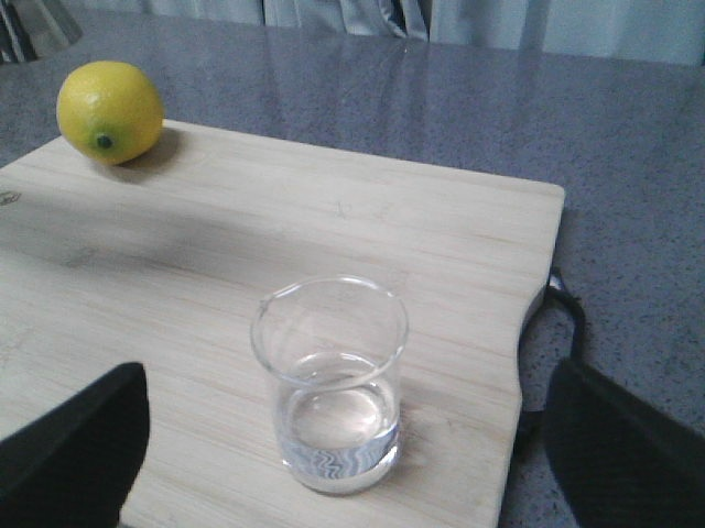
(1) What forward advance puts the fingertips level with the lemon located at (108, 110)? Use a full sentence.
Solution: Ignoring sideways offset, the lemon located at (108, 110) is ahead of the fingertips along the approach axis by 0.265 meters.
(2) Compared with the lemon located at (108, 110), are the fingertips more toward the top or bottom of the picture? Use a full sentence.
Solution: The fingertips are nearer the bottom of the picture than the lemon located at (108, 110).
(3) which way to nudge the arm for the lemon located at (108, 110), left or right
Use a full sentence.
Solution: The side of the gripper that the lemon located at (108, 110) is on is the left.
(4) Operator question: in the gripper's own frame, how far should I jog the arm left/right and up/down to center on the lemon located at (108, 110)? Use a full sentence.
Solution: To center the lemon located at (108, 110) on the tool axis, the gripper moves 0.157 meters to the left and 0.033 meters up.
